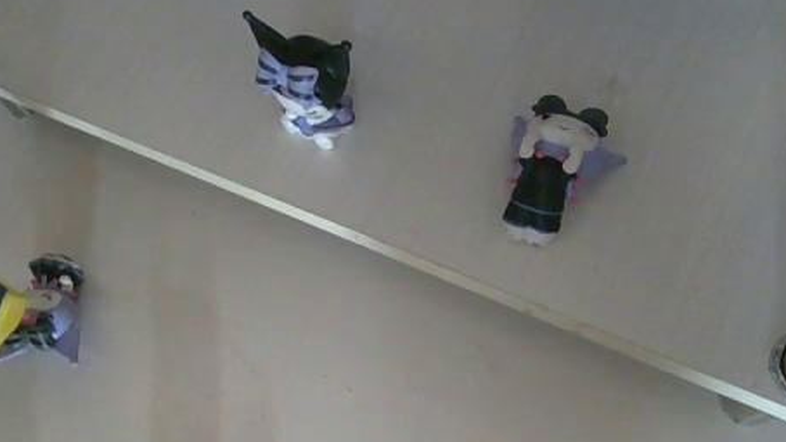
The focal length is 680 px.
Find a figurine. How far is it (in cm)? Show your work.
Position in the image: (302, 68)
Edge pixels: (256, 81), (348, 76)
Span in the image = √((348 - 256)² + (81 - 76)²) = 92 px
True span ≈ 4.0 cm
Depth = focal length × true span / span in the image = 680 × 4.0 / 92 = 29.6 cm
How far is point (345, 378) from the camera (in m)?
0.354
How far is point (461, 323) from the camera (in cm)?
35.2
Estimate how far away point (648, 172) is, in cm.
29.0
